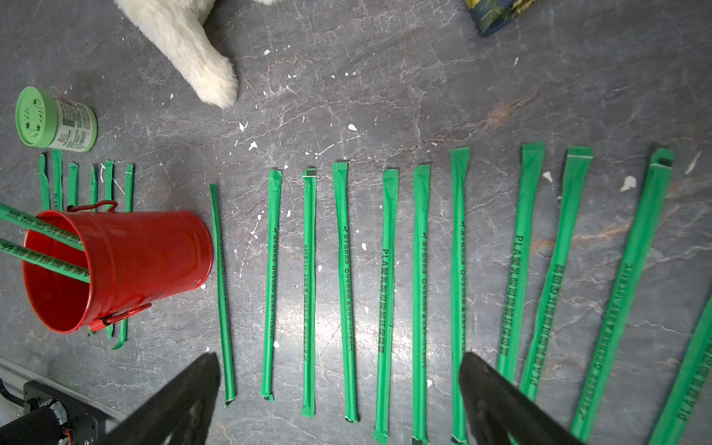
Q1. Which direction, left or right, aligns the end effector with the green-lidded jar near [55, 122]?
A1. I'd say left.

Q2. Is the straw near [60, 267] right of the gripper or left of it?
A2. From what I can see, left.

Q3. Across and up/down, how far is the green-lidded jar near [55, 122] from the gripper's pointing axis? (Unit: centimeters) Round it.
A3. Move the gripper 36 cm left and 5 cm up.

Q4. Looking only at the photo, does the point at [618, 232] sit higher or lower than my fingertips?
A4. The point at [618, 232] is higher in the photo.

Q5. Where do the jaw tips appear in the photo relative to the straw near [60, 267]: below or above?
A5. In the photo, the jaw tips are below the straw near [60, 267].

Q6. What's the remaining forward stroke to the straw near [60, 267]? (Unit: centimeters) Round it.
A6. 11 cm along the approach axis.

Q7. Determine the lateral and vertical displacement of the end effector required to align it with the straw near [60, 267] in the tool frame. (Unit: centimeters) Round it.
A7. The alignment correction needed for the straw near [60, 267] in the gripper's own frame is 24 cm left and 4 cm down.

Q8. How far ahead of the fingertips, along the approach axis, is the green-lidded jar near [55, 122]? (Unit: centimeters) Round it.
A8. 26 cm in the pointing direction.

